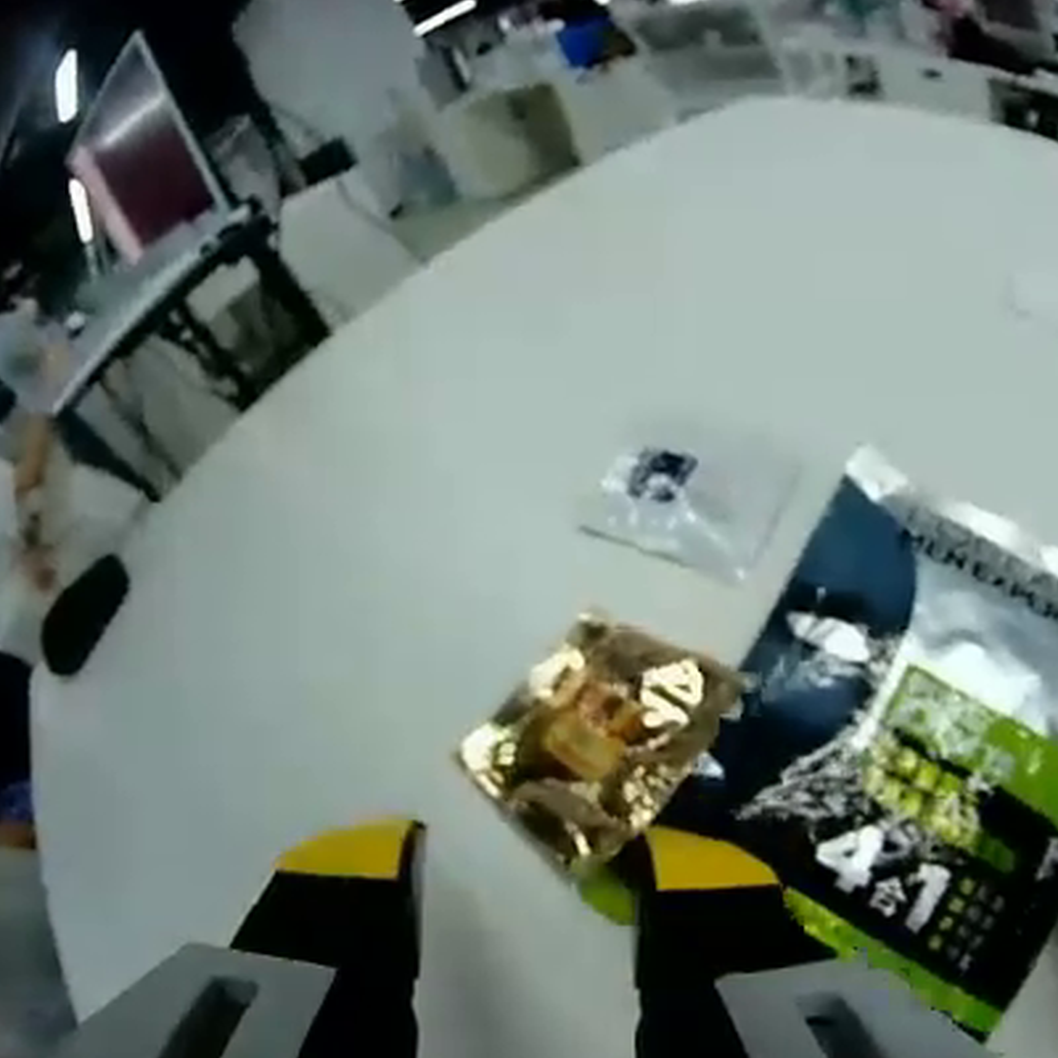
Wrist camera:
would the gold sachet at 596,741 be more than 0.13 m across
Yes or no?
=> No
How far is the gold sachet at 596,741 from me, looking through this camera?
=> I'd estimate 14.3 cm.
